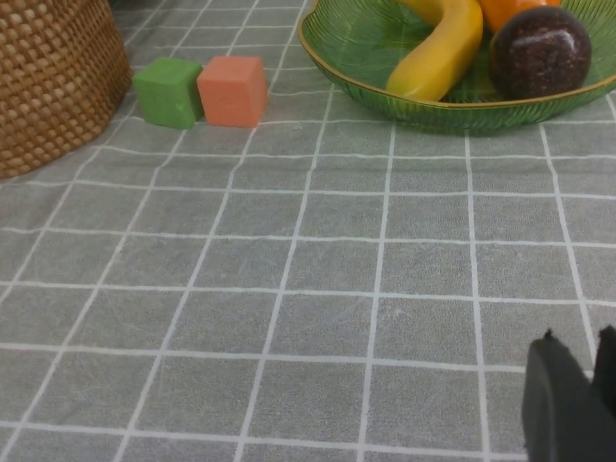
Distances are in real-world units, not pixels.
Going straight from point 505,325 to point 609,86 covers 18.5 centimetres.
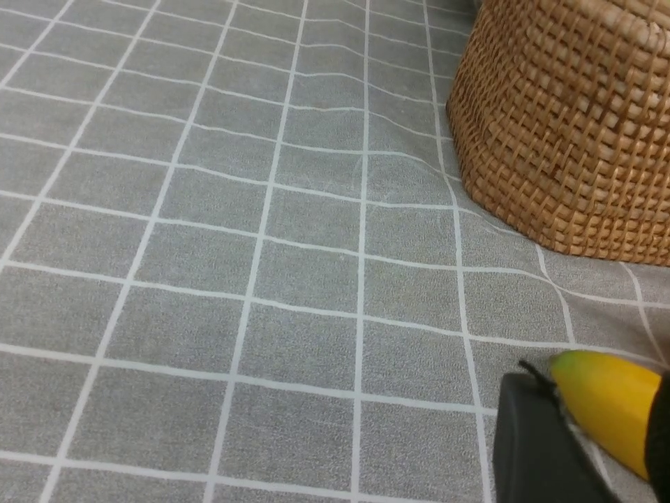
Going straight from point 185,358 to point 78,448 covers 4.7 centimetres.
